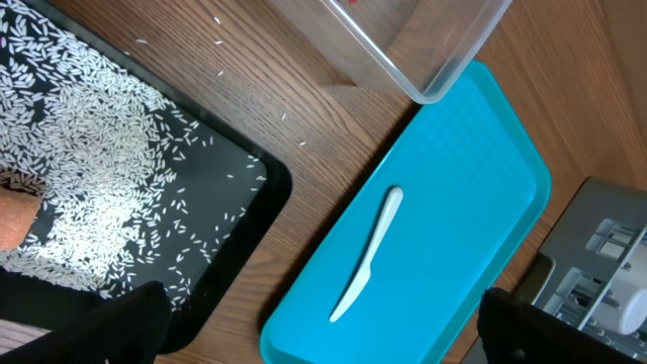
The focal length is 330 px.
What vertical offset, in the gripper frame, lies between the black tray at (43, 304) and the gripper's approach axis? Round it. Reply in plain English. -> Roughly 11 centimetres down.
Could you work out how far sideways the hand needs to shift to line up with the black tray? Round it. Reply in plain English. -> Around 20 centimetres left.
Project the fingertip-to-black tray vector onto the approach axis: how long is it? Round it. Reply in plain English. -> Still 10 centimetres.
